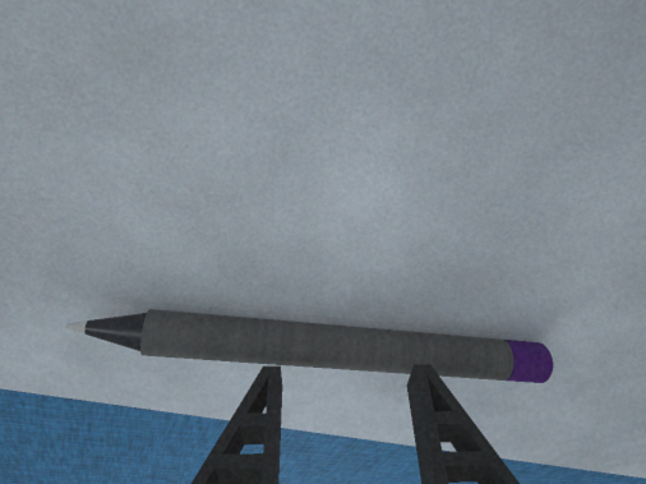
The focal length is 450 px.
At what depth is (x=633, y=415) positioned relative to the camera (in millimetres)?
202

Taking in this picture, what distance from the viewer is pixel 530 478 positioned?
0.903 feet

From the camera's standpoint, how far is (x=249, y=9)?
0.069 metres

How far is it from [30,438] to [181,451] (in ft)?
0.216

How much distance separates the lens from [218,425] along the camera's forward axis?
199 millimetres

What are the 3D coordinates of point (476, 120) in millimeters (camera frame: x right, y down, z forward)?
(29, -23, 86)

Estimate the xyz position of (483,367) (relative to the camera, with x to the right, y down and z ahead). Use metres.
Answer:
(0.048, 0.037, 0.137)

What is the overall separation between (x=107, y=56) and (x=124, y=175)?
26 mm

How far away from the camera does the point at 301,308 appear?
0.430ft

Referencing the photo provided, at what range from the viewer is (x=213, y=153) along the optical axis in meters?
0.089

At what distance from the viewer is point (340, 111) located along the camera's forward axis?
83 millimetres

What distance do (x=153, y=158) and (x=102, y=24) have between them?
0.087ft

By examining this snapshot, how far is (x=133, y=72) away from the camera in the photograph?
7.6 centimetres
